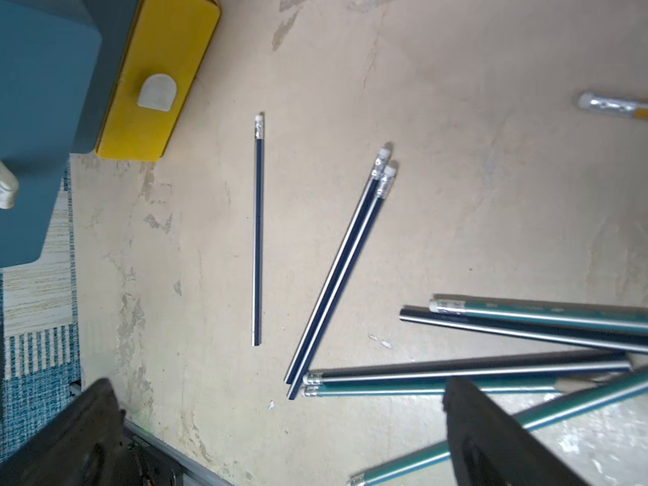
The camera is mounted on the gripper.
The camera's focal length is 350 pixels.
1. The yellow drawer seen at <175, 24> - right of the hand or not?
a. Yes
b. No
b.
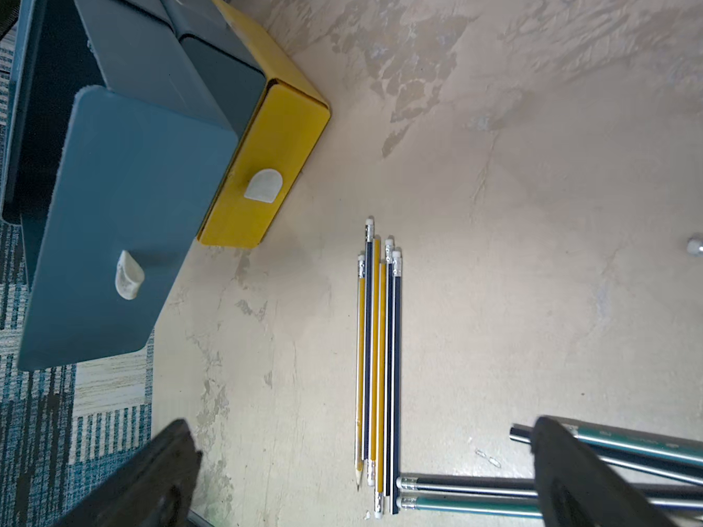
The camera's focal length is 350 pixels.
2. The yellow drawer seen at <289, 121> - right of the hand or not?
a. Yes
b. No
b.
